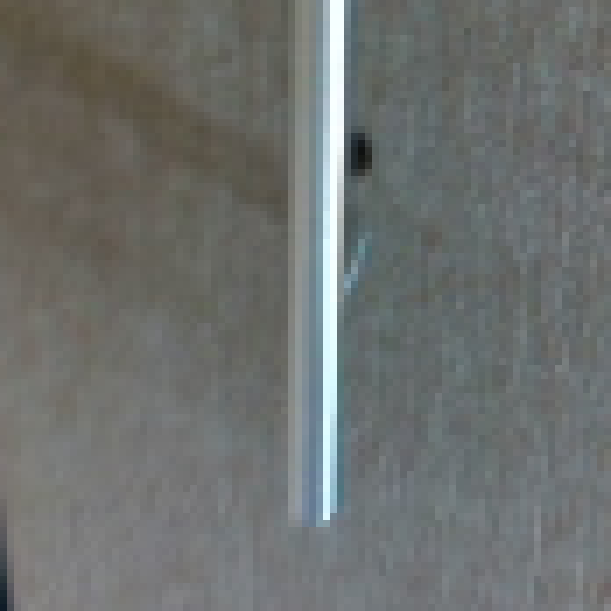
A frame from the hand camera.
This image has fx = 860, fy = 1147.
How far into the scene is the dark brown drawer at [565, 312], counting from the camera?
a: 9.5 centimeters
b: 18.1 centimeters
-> b
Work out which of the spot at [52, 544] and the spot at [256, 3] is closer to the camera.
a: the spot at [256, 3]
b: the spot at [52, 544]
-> a
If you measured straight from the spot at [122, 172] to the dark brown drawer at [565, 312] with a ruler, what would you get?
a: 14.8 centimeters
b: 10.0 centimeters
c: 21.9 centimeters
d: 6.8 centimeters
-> b
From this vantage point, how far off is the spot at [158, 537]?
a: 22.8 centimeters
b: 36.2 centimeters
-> a
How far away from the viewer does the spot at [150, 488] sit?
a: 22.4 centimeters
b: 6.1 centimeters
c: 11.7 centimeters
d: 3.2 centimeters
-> a
